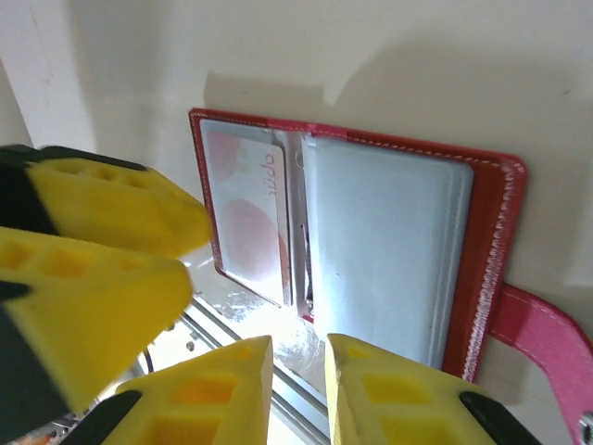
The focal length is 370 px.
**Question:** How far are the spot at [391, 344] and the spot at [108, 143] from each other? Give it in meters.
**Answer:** 0.283 meters.

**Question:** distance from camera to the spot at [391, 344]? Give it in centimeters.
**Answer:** 14.4 centimeters.

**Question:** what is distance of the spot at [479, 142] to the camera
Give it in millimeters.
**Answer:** 102 millimeters.

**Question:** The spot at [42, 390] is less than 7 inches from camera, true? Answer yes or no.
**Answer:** Yes.

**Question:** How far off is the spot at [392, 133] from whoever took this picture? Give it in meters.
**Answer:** 0.120 meters.

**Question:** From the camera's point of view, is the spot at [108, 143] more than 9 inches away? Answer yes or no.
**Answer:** Yes.

